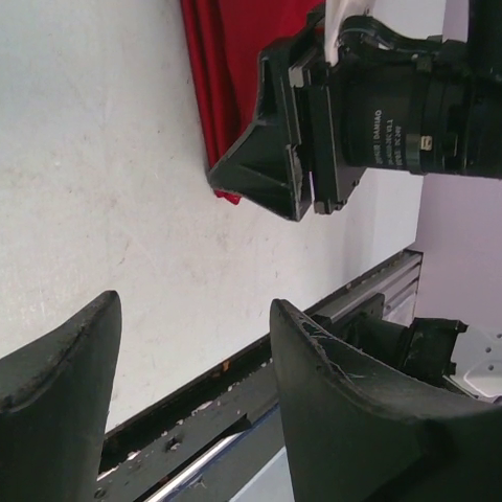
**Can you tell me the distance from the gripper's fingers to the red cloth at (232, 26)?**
0.226 m.

